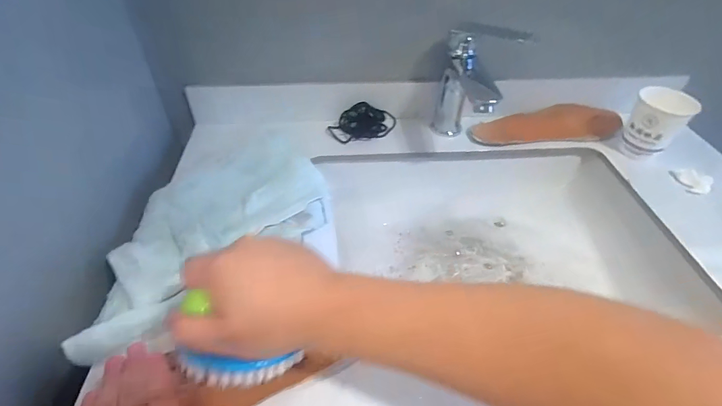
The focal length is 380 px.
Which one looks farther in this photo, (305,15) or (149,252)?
(305,15)

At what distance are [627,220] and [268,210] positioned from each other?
472mm

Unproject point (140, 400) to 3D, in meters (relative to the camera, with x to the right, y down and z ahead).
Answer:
(-0.172, 0.154, 0.297)

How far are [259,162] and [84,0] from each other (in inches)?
10.13

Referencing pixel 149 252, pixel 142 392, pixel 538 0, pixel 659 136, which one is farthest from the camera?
pixel 538 0

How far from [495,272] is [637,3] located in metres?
0.62

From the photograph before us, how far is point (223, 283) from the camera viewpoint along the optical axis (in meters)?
0.26

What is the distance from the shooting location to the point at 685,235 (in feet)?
1.59

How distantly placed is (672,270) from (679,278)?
0.040ft

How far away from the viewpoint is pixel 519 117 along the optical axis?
0.60 m

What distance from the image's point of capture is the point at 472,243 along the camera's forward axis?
56.3cm

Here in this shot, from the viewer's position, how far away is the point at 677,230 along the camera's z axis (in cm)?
48.9

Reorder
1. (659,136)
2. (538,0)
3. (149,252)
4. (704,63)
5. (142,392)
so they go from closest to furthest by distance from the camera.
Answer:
(142,392) < (149,252) < (659,136) < (704,63) < (538,0)

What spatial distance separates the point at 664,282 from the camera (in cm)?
46.6

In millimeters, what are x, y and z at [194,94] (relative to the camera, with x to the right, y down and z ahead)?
(-248, -163, 571)

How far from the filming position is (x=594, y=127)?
618mm

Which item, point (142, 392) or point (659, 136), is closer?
point (142, 392)

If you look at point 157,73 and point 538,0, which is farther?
point 538,0

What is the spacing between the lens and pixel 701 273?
1.405 feet

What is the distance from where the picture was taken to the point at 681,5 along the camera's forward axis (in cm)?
65.6

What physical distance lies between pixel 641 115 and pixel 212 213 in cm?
57.8

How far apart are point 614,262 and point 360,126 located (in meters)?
0.41

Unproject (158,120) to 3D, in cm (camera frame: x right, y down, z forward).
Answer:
(-29.9, -12.2, 56.4)
